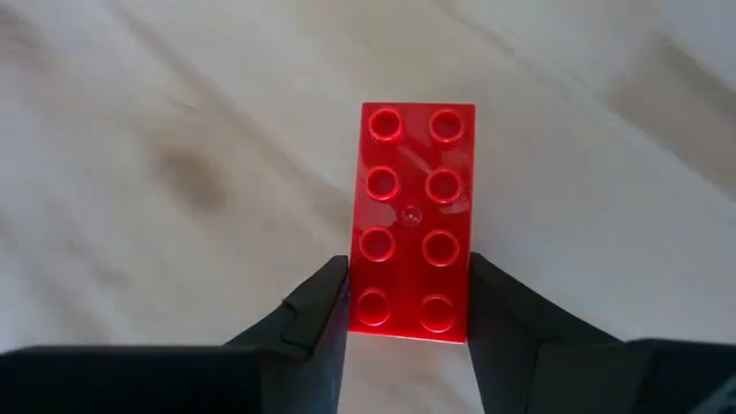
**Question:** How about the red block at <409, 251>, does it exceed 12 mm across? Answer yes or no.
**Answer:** yes

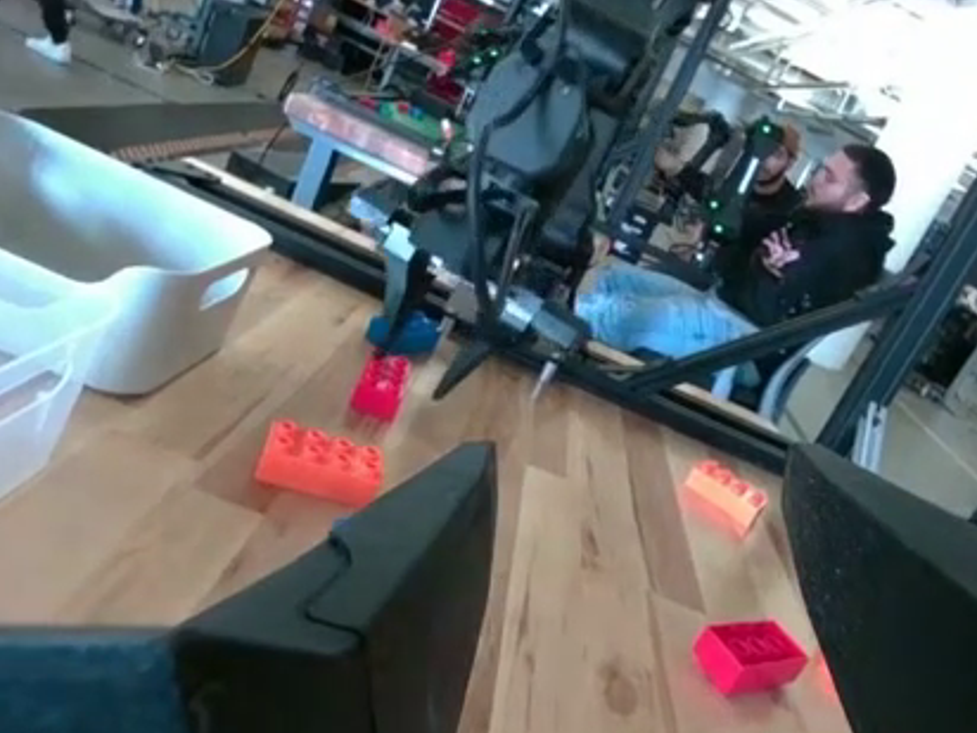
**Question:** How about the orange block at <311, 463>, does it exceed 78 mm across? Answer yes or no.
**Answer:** no

